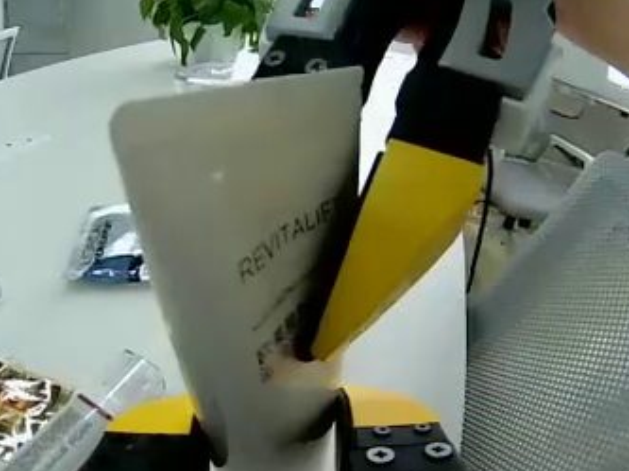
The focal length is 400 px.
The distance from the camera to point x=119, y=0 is 228.6 centimeters.
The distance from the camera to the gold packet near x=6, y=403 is 16.5 centimeters.
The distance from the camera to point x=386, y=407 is 9.3 centimeters.
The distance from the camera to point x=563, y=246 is 23.9 centimeters.
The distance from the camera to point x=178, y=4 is 81.5 centimeters.
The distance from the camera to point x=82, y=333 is 22.8 centimeters.
